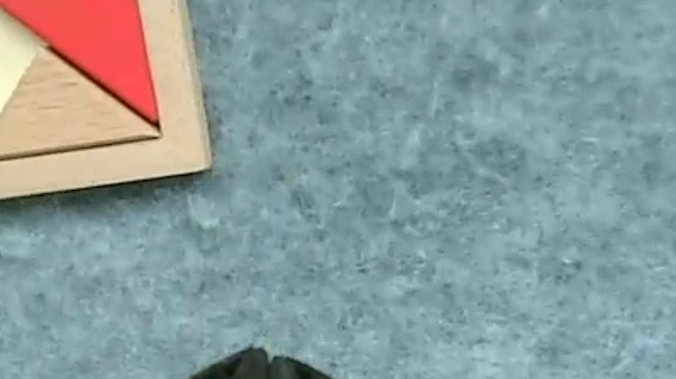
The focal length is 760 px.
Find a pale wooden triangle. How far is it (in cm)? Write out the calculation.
Location: (58, 110)
Edges: (53, 54), (67, 149)
Size in pixels = √((67 - 53)² + (149 - 54)²) = 96 px
Actual size ≈ 2.2 cm
Distance from the camera = focal length × actual size / size in pixels = 760 × 2.2 / 96 = 17.4 cm
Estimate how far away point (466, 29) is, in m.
0.177
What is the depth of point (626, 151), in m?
0.181
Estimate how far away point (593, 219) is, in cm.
18.6
